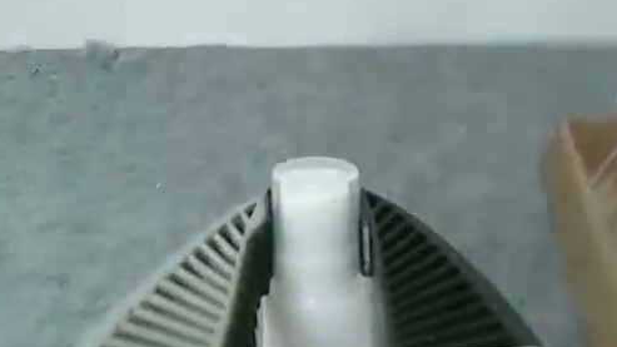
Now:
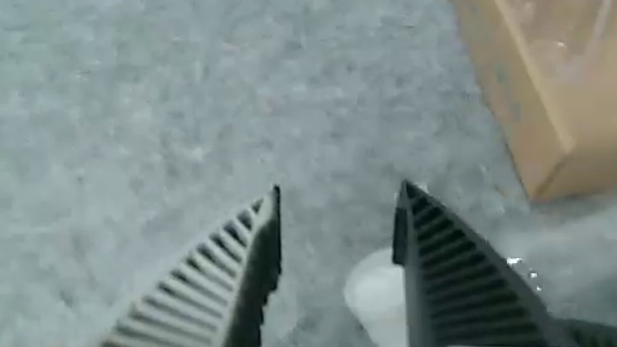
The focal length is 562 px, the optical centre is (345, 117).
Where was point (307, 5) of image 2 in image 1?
[421, 170]
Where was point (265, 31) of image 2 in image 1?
[385, 187]
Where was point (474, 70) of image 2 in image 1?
[561, 248]
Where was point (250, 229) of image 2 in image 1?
on the gripper
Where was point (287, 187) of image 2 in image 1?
hidden
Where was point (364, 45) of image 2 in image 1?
[466, 211]
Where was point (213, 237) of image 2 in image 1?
on the gripper
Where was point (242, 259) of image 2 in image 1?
on the gripper
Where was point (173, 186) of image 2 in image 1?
hidden
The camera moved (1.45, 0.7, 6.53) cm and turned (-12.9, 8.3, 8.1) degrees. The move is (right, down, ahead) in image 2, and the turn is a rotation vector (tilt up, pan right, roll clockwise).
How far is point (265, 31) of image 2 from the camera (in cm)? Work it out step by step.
Same point in image 1: (385, 187)
Lens distortion: small
Without the rotation = (385, 187) rotated by (12.9, -8.3, -8.1) degrees = (304, 60)
Parallax in x = 304 - 265 = 39 px
Pixels from centre = 304 - 345 = -41 px
Depth = (focal length * move right - pixels from centre * move ahead) / parallax = (562 * 1.45 - (-41) * 6.53) / 39 = (814.9 - (-267.73)) / 39 = 1082.63 / 39 = 27.8 cm
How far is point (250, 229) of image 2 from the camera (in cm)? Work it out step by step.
Same point in image 1: it moves with the camera, so can't triangulate
Estimated depth ≈ 11.2 cm
